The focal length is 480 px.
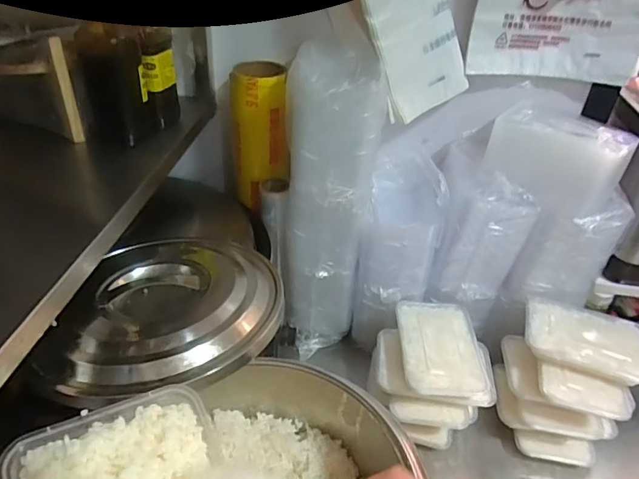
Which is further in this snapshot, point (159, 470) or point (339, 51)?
point (339, 51)

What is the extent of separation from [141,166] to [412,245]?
418mm

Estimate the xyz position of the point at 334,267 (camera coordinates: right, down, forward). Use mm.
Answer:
(25, 46, 780)

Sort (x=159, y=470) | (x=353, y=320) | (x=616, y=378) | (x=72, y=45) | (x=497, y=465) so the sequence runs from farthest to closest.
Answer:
(x=353, y=320) > (x=497, y=465) > (x=616, y=378) > (x=72, y=45) > (x=159, y=470)

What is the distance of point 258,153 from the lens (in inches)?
30.89

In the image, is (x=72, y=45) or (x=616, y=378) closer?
(x=72, y=45)

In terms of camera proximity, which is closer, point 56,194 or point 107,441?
point 107,441

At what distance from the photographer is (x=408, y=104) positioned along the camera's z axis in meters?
0.710

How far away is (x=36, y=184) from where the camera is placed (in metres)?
0.665

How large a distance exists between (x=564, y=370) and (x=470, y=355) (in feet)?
0.414

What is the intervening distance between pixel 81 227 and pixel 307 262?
33.3cm

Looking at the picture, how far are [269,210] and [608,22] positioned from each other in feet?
1.844

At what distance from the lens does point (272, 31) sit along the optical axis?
787mm

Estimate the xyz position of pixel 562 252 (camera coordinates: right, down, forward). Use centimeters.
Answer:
(35.5, 1.9, 70.3)

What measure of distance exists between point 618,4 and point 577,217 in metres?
0.294

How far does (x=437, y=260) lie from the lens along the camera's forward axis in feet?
2.495

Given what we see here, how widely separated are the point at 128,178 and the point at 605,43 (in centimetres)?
69.9

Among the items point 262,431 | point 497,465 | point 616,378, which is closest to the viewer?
point 262,431

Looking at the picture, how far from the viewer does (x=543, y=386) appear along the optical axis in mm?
674

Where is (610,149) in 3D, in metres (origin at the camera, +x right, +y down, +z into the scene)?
(0.375, -0.116, 0.620)

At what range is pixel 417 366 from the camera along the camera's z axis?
0.677 metres

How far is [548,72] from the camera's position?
71.8 centimetres

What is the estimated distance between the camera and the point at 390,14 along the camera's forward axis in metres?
0.638
